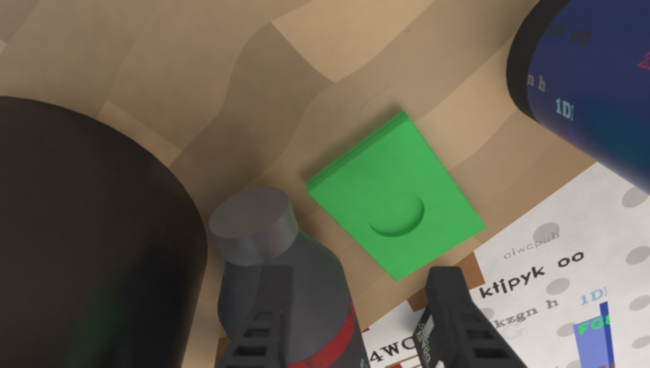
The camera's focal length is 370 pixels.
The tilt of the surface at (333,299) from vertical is 31 degrees.
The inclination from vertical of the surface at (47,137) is 0 degrees.
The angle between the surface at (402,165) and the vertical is 90 degrees.
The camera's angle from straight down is 32 degrees.
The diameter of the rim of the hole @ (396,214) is 0.026 meters.
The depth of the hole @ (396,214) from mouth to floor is 0.003 meters.
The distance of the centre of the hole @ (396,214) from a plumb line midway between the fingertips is 0.026 meters.
